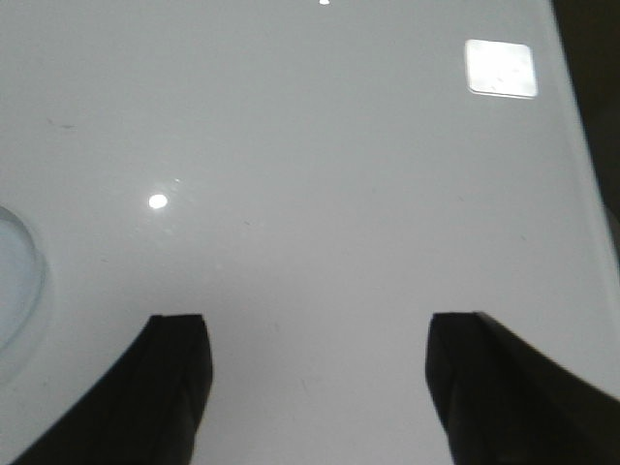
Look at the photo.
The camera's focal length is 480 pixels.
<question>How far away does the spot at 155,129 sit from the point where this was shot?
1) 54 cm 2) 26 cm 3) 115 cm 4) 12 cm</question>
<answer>1)</answer>
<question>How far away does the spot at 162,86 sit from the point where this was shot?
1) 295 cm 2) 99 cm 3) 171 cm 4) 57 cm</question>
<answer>4)</answer>
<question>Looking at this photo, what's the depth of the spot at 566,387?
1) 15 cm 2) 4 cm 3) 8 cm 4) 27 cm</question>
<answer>3)</answer>
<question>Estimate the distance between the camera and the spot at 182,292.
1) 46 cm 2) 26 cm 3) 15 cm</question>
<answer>1)</answer>
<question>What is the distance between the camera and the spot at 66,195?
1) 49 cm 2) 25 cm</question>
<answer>1)</answer>
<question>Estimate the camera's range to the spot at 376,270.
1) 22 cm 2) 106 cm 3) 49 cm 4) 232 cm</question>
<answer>3)</answer>
